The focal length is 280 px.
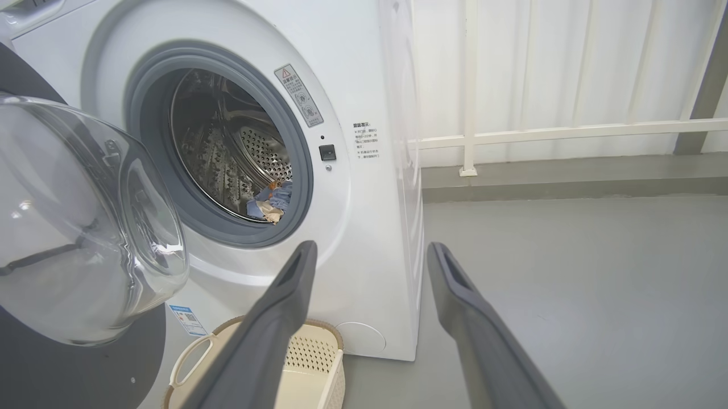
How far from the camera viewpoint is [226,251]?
526mm

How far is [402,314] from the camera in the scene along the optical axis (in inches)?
18.73

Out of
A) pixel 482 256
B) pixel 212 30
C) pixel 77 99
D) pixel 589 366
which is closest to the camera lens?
pixel 212 30

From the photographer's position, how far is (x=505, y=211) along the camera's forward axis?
98.2cm

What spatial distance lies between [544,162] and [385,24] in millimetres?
1064

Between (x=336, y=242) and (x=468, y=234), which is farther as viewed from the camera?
(x=468, y=234)

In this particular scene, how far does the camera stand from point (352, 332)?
1.716 ft

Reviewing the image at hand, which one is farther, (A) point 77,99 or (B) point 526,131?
(B) point 526,131

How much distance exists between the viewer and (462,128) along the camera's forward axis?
1.07 meters

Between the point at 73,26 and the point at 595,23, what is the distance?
126.2 cm

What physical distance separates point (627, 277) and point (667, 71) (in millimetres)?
732

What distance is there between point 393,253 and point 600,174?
0.97 m

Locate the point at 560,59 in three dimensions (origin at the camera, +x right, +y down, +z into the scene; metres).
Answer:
(0.659, -0.478, 0.898)

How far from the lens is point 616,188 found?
91.3 centimetres

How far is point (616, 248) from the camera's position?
2.428ft

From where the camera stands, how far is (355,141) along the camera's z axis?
1.145 feet

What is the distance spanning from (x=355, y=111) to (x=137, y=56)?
0.32 m

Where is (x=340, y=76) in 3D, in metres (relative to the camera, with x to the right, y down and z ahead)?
(-0.025, -0.145, 0.317)

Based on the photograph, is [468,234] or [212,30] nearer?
[212,30]

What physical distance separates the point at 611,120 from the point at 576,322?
2.580 ft

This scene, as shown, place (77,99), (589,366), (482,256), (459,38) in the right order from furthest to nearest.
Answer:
(459,38) → (482,256) → (589,366) → (77,99)

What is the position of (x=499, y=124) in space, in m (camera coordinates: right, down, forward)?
(0.516, -0.296, 1.040)

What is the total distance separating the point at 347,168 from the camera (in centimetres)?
38.6
